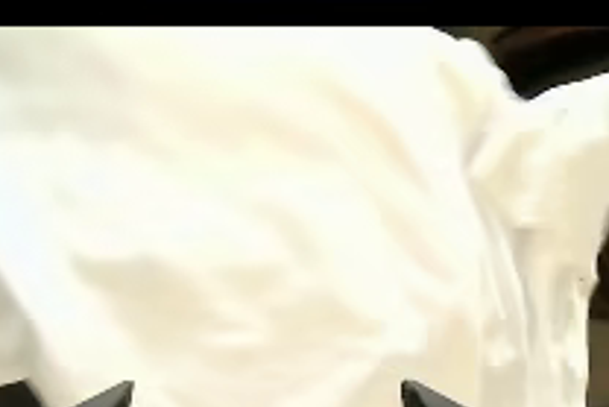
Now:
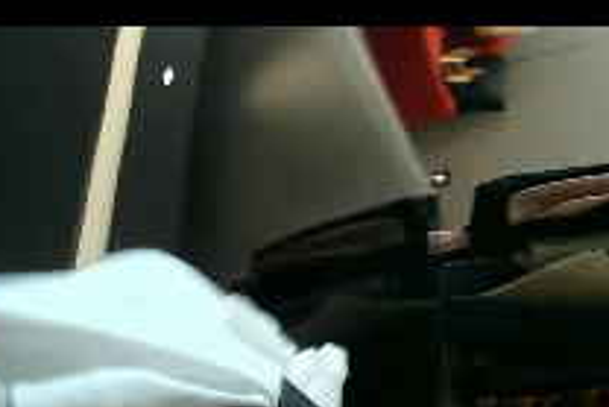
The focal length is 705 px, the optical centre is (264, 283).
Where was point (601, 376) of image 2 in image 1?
out of view
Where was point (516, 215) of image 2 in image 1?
out of view
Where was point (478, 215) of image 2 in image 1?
out of view
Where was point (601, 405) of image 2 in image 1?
out of view
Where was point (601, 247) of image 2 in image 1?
out of view
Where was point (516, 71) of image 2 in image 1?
out of view
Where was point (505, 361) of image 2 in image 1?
out of view
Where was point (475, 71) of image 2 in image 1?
out of view
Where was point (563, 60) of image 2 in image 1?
out of view
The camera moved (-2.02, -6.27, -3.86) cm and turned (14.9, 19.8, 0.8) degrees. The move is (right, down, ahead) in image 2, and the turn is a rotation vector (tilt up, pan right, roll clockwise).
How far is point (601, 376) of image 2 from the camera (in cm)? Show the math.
Match in image 1: out of view, so can't triangulate
Depth by eye: about 126.8 cm
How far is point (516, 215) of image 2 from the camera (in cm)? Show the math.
Match in image 1: out of view, so can't triangulate
Depth by eye: about 134.9 cm
